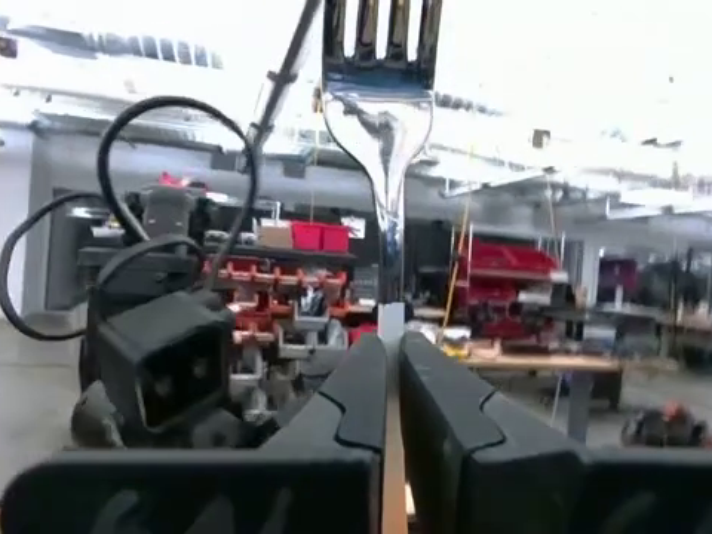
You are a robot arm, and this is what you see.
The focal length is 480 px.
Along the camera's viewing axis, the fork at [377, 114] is eleven centimetres out.
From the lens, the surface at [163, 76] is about three hundred ninety-five centimetres away.
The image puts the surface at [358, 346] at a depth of ten centimetres.
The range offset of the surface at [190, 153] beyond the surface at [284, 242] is two hundred sixty-eight centimetres.
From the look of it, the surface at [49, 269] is four hundred forty-six centimetres from the camera.
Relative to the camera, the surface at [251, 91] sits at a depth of four hundred four centimetres.
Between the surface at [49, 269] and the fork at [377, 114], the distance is five hundred twenty-five centimetres.
